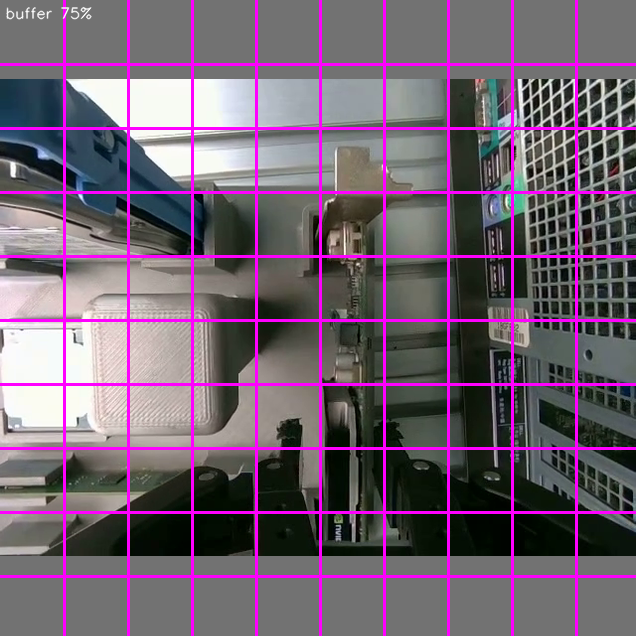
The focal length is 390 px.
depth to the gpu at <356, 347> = 14.8 centimetres.
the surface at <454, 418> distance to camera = 22.6 centimetres.
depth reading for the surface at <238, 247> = 21.3 centimetres.
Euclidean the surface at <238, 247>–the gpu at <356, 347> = 10.0 centimetres.
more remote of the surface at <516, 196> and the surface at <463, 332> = The surface at <463, 332>.
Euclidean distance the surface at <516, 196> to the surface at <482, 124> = 4.6 centimetres.
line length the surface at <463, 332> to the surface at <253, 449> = 13.2 centimetres.
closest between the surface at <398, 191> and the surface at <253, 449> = The surface at <398, 191>.
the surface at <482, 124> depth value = 18.9 centimetres.
